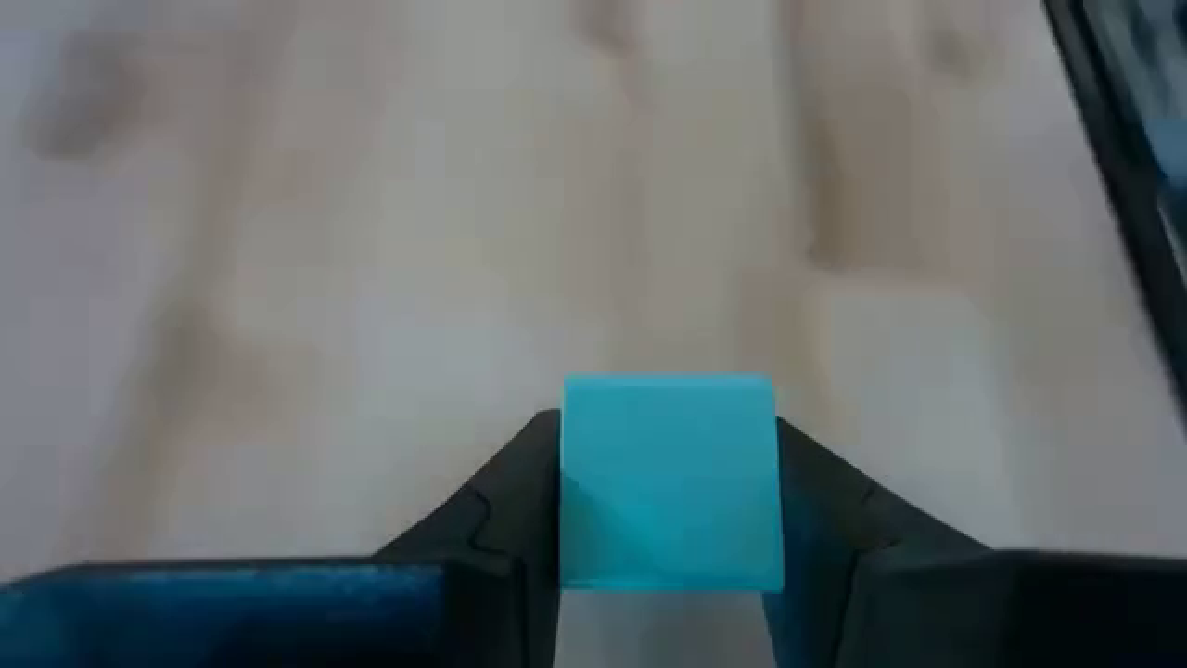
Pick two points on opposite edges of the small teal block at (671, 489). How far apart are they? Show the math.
Actual size ≈ 3.0 cm
Opposite edges: (671, 375), (671, 589)
Apparent size = 589 − 375 = 214 px
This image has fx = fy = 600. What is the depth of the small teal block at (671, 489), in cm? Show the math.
Depth = focal length × actual size ÷ apparent size = 600 × 3.0 ÷ 214 = 8.4 cm
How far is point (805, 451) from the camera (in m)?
0.087
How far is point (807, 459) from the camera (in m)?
0.084
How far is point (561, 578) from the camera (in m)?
0.084
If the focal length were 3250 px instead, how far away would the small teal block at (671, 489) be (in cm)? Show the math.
Depth = focal length × actual size ÷ apparent size = 3250 × 3.0 ÷ 214 = 45.6 cm
